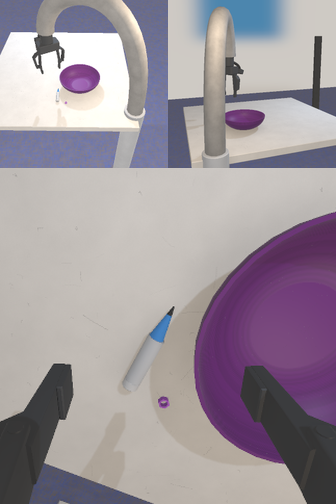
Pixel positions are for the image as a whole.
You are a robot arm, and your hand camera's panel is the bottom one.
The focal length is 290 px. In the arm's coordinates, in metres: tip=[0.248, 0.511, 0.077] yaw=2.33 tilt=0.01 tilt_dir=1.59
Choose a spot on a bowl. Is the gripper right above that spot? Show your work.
Bowl: at (306, 327)
Where the gripper would land: (144, 293)
Error right in the picture ≈ 0.135 m
Error up in the picture ≈ -0.029 m
Picture right, in the arm's axes = (cos(yaw), sin(yaw)) = (cos(2.33), sin(2.33)) = (-0.688, 0.725)
Picture up, in the arm's axes = (-sin(yaw), cos(yaw)) = (-0.725, -0.688)
Move = error right · picture right + error up · picture up = 0.135 · (-0.688, 0.725) + (-0.029) · (-0.725, -0.688) = (-0.072, 0.118) m
New position = tip + move = (0.248, 0.511) + (-0.072, 0.118) = (0.176, 0.629) m
Distance to move = √((-0.072)² + 0.118²) = 0.138 m
Lined up (within 0.02 m)? 0.138 ≥ 0.02, so no
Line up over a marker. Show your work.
Marker: at (147, 354)
Where the gripper would land: (144, 293)
Error right in the picture ≈ 0.002 m
Error up in the picture ≈ -0.049 m
Picture right, in the arm's axes = (cos(yaw), sin(yaw)) = (cos(2.33), sin(2.33)) = (-0.688, 0.725)
Picture up, in the arm's axes = (-sin(yaw), cos(yaw)) = (-0.725, -0.688)
Move = error right · picture right + error up · picture up = 0.002 · (-0.688, 0.725) + (-0.049) · (-0.725, -0.688) = (0.034, 0.035) m
New position = tip + move = (0.248, 0.511) + (0.034, 0.035) = (0.282, 0.546) m
Distance to move = √(0.034² + 0.035²) = 0.049 m
Lined up already (within 0.02 m)? 0.049 ≥ 0.02, so no
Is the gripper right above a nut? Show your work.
Nut: at (163, 404)
Where the gripper would land: (144, 293)
Error right in the picture ≈ 0.019 m
Error up in the picture ≈ -0.111 m
Picture right, in the arm's axes = (cos(yaw), sin(yaw)) = (cos(2.33), sin(2.33)) = (-0.688, 0.725)
Picture up, in the arm's axes = (-sin(yaw), cos(yaw)) = (-0.725, -0.688)
Move = error right · picture right + error up · picture up = 0.019 · (-0.688, 0.725) + (-0.111) · (-0.725, -0.688) = (0.067, 0.090) m
New position = tip + move = (0.248, 0.511) + (0.067, 0.090) = (0.315, 0.601) m
Distance to move = √(0.067² + 0.090²) = 0.112 m
Lined up (within 0.02 m)? 0.112 ≥ 0.02, so no
